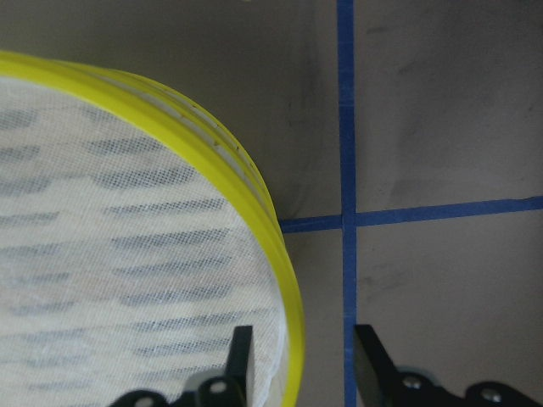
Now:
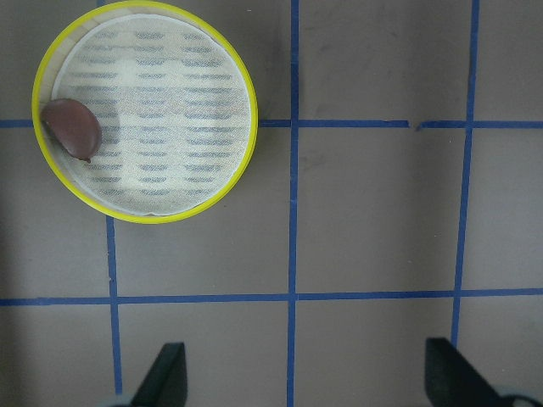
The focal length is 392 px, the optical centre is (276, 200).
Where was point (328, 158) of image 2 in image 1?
[412, 275]
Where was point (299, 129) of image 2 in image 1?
[358, 230]
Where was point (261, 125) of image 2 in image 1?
[287, 232]
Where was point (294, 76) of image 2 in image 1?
[345, 134]
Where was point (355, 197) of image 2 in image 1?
[459, 332]
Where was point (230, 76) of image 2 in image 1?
[222, 205]
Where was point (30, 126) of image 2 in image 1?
out of view
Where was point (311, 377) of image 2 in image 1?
out of view
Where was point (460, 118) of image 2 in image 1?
out of view
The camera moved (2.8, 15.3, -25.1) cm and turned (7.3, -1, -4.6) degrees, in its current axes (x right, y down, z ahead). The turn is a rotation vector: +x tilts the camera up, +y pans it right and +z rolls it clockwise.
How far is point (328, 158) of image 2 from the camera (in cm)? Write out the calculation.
Match in image 1: (412, 275)
Lens distortion: small
Corrected for the turn = (412, 275) rotated by (-7.3, 1, 4.6) degrees = (416, 341)
Disparity in y = 341 - 158 = 183 px
Pixels from centre = 341 - 200 = 141 px
Depth = (focal length * move down - pixels from centre * move ahead) / disparity = (392 * 15.3 - 141 * (-25.1)) / 183 = (5997.6 - (-3539.1)) / 183 = 9536.7 / 183 = 52.1 cm
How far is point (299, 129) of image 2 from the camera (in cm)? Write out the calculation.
Match in image 1: (358, 230)
Lens distortion: small
Corrected for the turn = (358, 230) rotated by (-7.3, 1, 4.6) degrees = (362, 288)
Disparity in y = 288 - 129 = 159 px
Pixels from centre = 288 - 200 = 88 px
Depth = (focal length * move down - pixels from centre * move ahead) / disparity = (392 * 15.3 - 88 * (-25.1)) / 159 = (5997.6 - (-2208.8)) / 159 = 8206.4 / 159 = 51.6 cm
